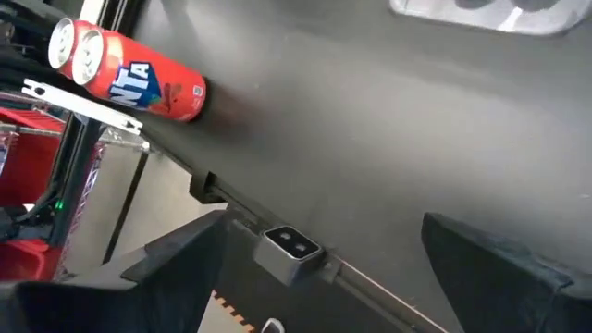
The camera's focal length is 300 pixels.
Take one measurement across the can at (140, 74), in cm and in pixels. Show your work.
Actual size: about 6.2 cm
Opposite edges: (126, 104), (152, 50)
Size in pixels = sqrt((152 - 126)^2 + (104 - 50)^2) = 60 px
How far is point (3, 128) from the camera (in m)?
1.119
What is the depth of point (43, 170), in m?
1.314
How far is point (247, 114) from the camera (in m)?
0.338
